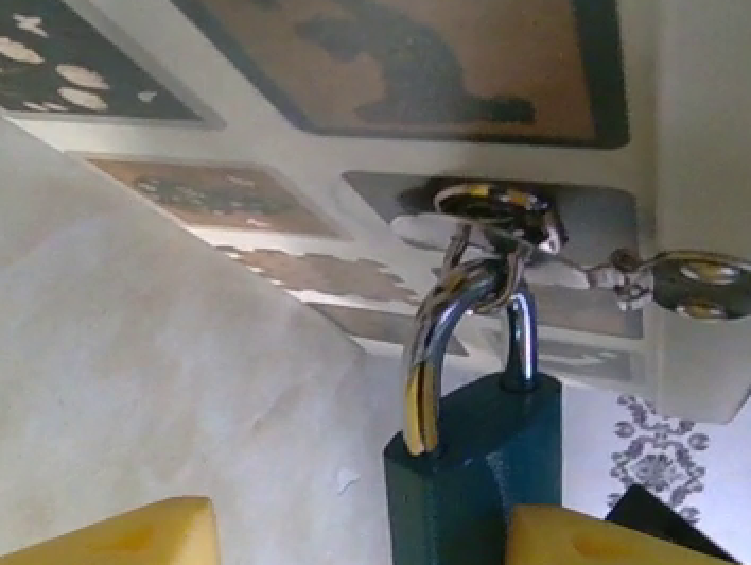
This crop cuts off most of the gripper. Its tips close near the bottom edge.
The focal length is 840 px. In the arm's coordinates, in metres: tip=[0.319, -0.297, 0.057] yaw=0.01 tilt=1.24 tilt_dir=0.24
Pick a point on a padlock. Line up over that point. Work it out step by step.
Padlock: pixel (476, 453)
Where the gripper would land: (362, 543)
Gap right in the image ≈ 0.006 m
Gap up in the image ≈ 0.010 m
Image right, in the arm's axes = (cos(yaw), sin(yaw)) = (cos(0.01), sin(0.01)) = (1.000, 0.010)
Image up, in the arm's axes = (-sin(yaw), cos(yaw)) = (-0.010, 1.000)
Move = gap right · image right + gap up · image up = 0.006 · (1.000, 0.010) + 0.010 · (-0.010, 1.000) = (0.006, 0.010) m
Target = tip + move = (0.319, -0.297) + (0.006, 0.010) = (0.325, -0.287) m
Length of the move = √(0.006² + 0.010²) = 0.012 m
Lined up before the move (within 0.02 m)? 0.012 < 0.02, so yes
